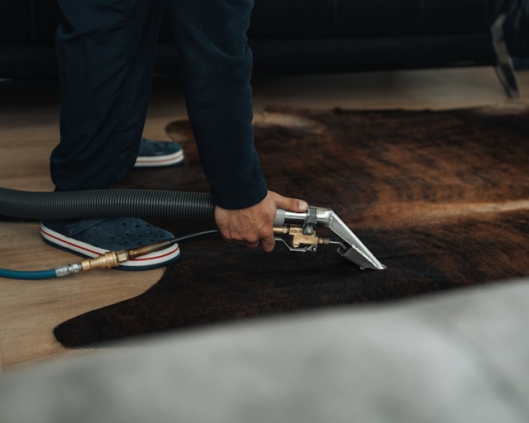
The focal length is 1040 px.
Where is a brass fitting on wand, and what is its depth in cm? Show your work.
Pixel: (121, 256)
Opposite edges: (81, 266), (173, 242)
Apparent size = √((173 − 81)² + (266 − 242)²) = 95 px
True size ≈ 17.1 cm
Depth = focal length × true size / apparent size = 1040 × 17.1 / 95 = 187.2 cm
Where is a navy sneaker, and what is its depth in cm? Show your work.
Pixel: (110, 239)
Opposite edges: (40, 229), (179, 249)
Apparent size = √((179 − 40)² + (249 − 229)²) = 140 px
True size ≈ 26.5 cm
Depth = focal length × true size / apparent size = 1040 × 26.5 / 140 = 196.9 cm
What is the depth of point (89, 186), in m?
1.93
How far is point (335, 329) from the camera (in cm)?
92.8
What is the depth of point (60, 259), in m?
1.97
